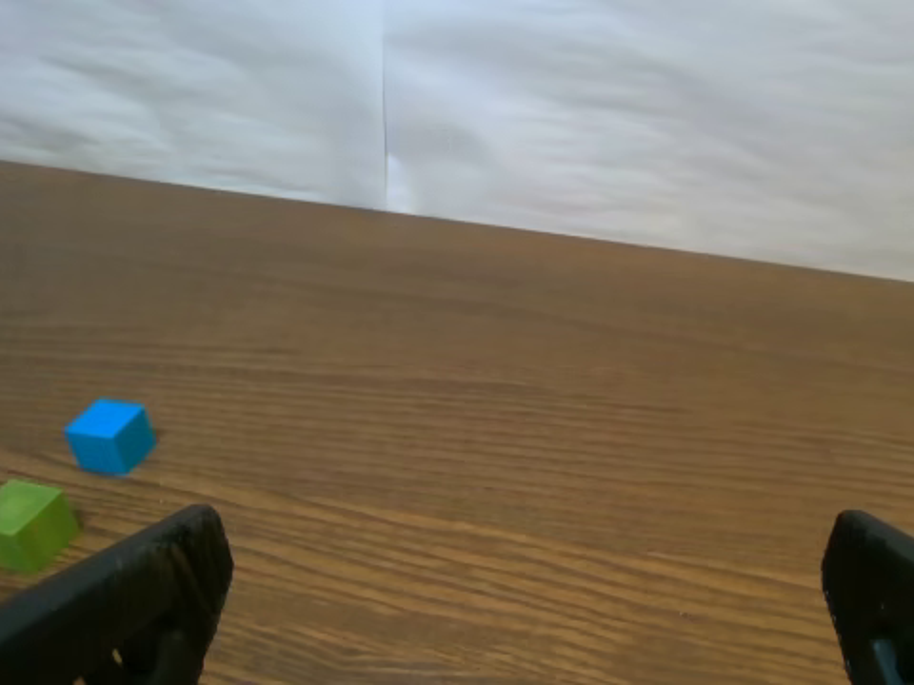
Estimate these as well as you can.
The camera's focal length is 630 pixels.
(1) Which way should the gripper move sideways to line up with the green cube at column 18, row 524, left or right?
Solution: left
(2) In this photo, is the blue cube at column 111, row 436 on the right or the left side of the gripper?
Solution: left
